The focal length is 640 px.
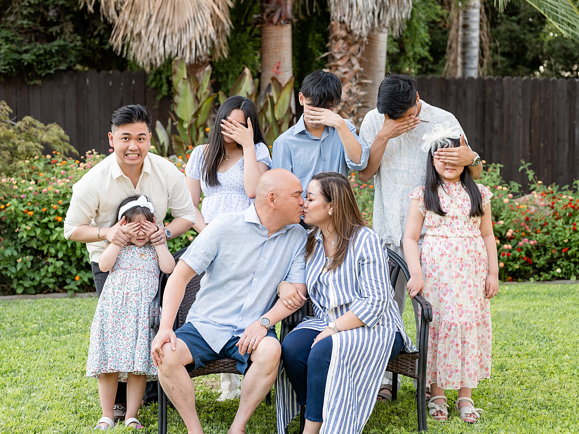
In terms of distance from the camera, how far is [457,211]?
143 inches

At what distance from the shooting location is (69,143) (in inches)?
391

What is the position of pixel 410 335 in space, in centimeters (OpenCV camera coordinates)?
(101, 99, 533)

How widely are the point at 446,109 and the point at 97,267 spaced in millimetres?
9054

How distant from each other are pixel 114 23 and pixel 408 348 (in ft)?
28.3

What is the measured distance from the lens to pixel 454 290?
3584mm

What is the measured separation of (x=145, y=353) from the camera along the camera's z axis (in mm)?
3353

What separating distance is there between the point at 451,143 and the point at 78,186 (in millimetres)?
2083

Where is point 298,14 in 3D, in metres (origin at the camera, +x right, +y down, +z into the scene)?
(0.16, -3.45, 10.96)

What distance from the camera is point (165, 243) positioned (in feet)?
11.8

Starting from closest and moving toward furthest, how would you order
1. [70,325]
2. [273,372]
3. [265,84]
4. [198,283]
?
[273,372] < [198,283] < [70,325] < [265,84]

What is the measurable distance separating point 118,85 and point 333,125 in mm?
8075

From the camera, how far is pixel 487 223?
3736 mm

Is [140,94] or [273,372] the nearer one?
[273,372]

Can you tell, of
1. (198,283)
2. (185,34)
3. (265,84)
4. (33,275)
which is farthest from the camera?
(265,84)

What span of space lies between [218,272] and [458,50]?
1225cm

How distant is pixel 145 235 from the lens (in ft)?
11.3

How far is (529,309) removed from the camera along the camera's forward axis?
19.9 ft

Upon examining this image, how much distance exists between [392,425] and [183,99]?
622cm

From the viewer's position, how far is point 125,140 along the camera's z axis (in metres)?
3.46

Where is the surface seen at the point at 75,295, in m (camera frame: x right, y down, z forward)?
(-2.26, 0.83, 6.75)

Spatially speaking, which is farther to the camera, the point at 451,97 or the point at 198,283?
the point at 451,97
